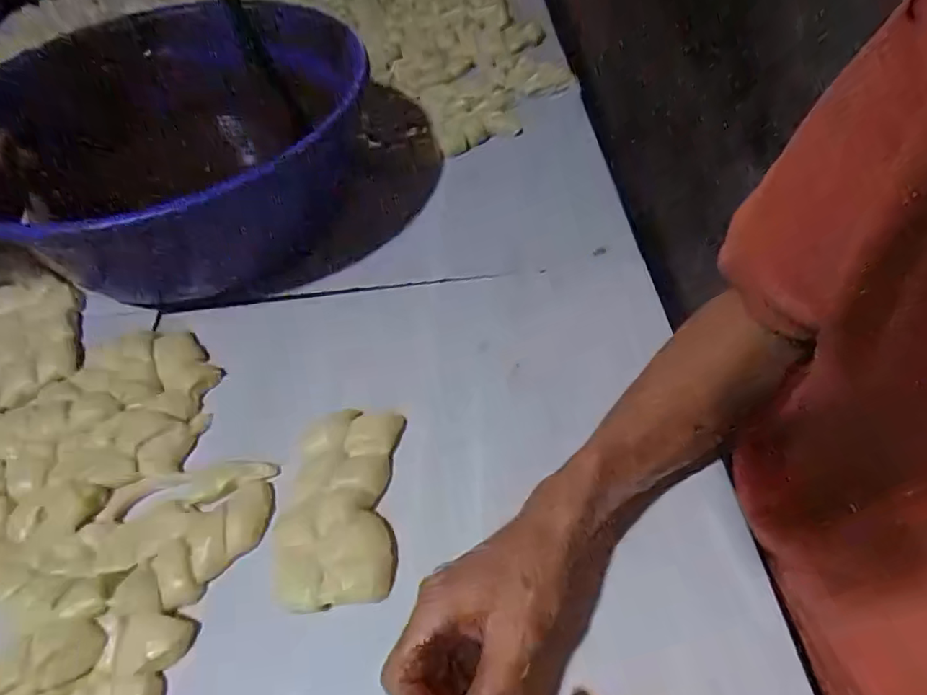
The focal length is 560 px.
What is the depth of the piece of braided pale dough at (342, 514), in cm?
42.0
